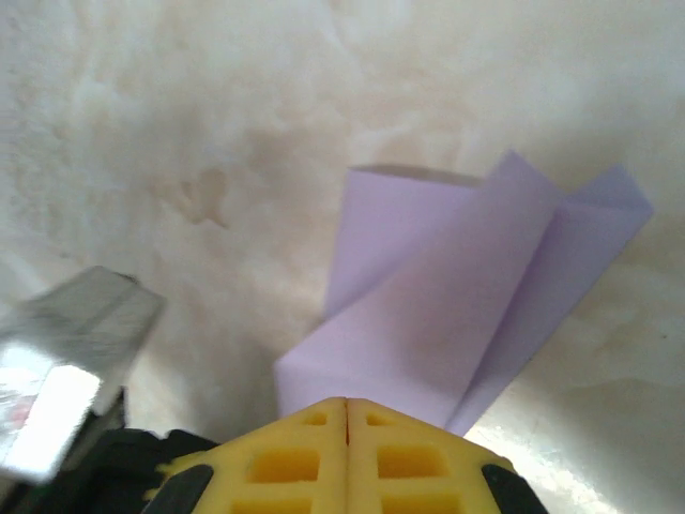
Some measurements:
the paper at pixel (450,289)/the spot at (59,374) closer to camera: the spot at (59,374)
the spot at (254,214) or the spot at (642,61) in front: the spot at (642,61)
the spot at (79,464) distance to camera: 5 inches
